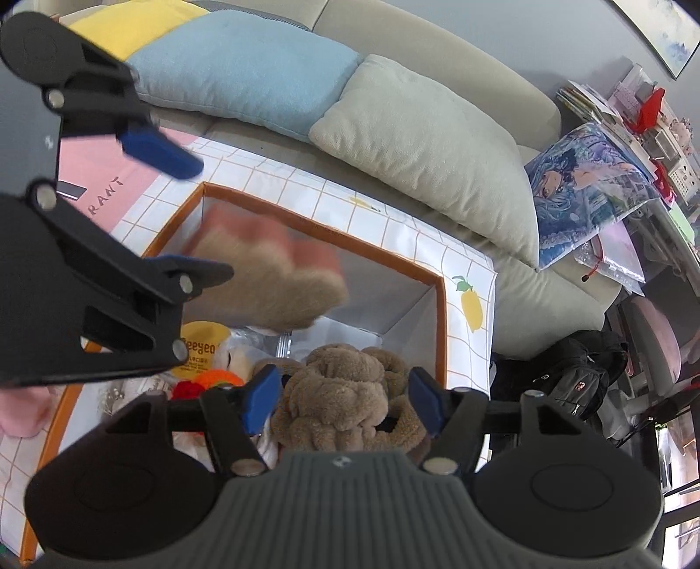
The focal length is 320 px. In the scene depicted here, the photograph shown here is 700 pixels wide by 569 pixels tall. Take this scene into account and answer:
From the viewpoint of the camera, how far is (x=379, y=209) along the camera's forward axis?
46.1 centimetres

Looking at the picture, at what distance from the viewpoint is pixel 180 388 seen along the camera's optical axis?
17.6cm

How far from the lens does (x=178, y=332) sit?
0.101 metres

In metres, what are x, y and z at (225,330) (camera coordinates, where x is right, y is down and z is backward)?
(-0.085, 0.025, -0.224)

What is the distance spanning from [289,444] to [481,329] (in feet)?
1.165

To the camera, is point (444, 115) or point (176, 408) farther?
point (444, 115)

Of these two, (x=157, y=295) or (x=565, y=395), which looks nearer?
(x=157, y=295)

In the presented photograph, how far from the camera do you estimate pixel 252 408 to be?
0.307ft

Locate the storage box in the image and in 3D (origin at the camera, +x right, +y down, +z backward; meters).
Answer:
(441, 324), at (0.073, 0.022, -0.242)

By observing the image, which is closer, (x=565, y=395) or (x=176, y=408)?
(x=176, y=408)

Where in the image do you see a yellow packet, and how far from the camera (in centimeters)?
(198, 345), 22.3 centimeters

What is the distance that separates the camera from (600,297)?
66.1 centimetres

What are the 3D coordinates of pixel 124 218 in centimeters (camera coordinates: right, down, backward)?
(-25.5, -8.8, -31.1)

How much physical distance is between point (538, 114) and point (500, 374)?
0.932 metres

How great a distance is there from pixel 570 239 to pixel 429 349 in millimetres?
538

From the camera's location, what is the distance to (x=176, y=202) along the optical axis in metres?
0.351

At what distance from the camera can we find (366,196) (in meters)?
0.514

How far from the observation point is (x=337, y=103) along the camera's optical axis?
46.4cm

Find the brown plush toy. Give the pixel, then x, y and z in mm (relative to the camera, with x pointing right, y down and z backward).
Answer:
(345, 395), at (0, 55, -177)

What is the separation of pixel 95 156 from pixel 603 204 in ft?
2.936
